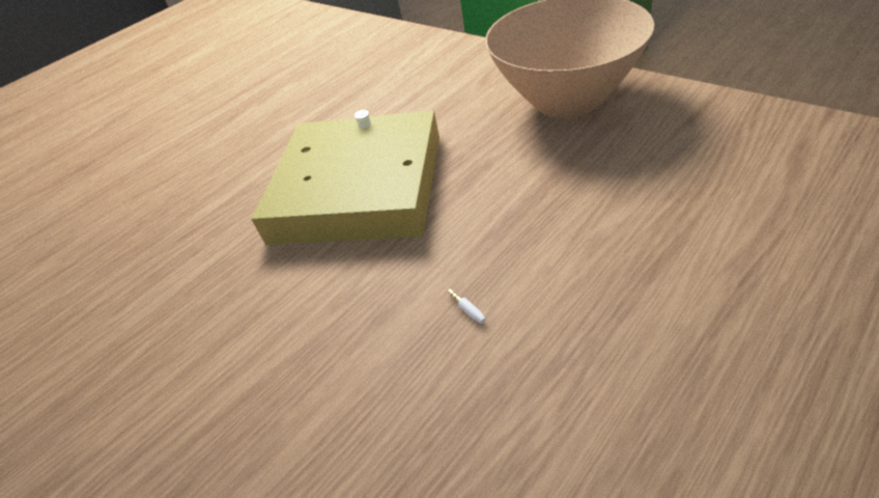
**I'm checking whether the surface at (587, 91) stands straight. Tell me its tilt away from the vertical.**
30 degrees

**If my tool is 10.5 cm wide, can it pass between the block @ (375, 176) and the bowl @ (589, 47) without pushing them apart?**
no

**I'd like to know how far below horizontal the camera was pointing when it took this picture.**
44 degrees

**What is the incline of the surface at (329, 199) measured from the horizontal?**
0 degrees

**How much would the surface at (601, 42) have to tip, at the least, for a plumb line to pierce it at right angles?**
58 degrees

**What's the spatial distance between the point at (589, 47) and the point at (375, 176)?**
25.1 cm

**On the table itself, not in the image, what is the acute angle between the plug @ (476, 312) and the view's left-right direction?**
53 degrees

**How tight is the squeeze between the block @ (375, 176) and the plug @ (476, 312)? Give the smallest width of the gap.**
6.4 cm

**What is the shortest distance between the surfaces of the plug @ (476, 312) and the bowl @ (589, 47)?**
18.9 cm

